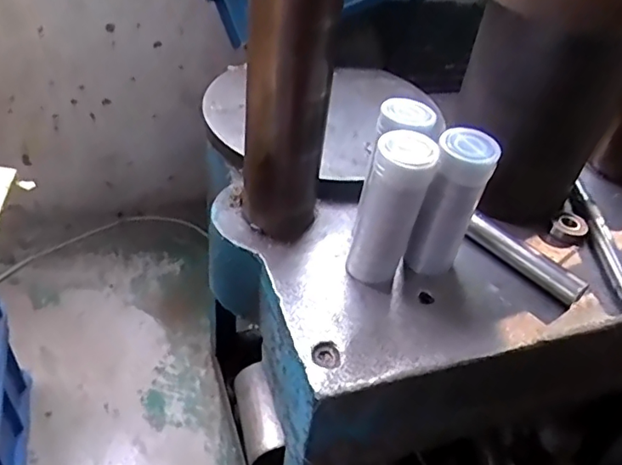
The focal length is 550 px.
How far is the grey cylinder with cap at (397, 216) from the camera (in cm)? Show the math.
Opposite edges: (413, 131), (369, 285)
True size ≈ 11.9 cm
Size in the image = √((413 - 369)² + (285 - 131)²) = 160 px
Distance from the camera = focal length × true size / size in the image = 550 × 11.9 / 160 = 40.9 cm
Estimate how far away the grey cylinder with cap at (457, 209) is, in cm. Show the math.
Opposite edges: (475, 129), (427, 275)
True size ≈ 11.8 cm
Size in the image = √((475 - 427)² + (275 - 129)²) = 154 px
Distance from the camera = focal length × true size / size in the image = 550 × 11.8 / 154 = 42.1 cm
